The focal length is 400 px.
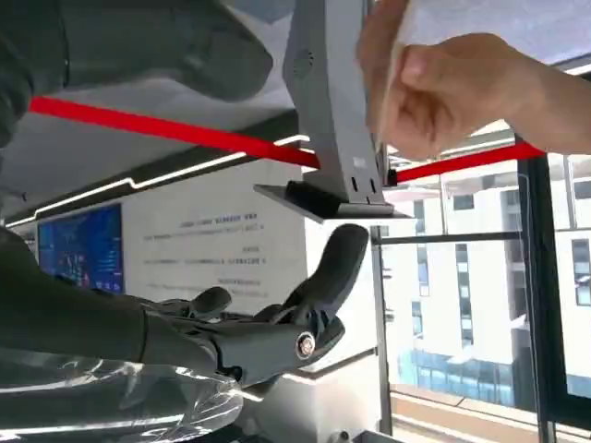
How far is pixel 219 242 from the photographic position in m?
3.854

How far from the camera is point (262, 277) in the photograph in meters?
3.471

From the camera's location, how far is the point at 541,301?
2865 mm

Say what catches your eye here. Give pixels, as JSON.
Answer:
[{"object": "card", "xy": [391, 68]}]

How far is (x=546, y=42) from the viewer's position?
237.6 centimetres

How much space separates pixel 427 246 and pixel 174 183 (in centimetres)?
271.5

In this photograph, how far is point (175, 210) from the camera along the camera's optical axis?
4.331m

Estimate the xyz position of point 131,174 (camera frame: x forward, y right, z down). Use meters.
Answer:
(4.746, -1.998, -0.568)

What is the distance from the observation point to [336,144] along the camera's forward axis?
1.206 metres

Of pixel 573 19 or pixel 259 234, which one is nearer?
pixel 573 19

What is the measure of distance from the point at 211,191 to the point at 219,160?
33.0 centimetres

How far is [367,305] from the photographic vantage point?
12.029 feet

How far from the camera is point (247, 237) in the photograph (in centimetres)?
362.1

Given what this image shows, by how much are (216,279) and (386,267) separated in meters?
1.669

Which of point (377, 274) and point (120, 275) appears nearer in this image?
point (377, 274)

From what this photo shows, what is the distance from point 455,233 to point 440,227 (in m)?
0.162

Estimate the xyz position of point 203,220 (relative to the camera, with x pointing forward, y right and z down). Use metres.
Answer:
(4.023, -0.940, -0.014)

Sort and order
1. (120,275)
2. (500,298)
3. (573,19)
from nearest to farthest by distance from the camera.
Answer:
(573,19)
(500,298)
(120,275)
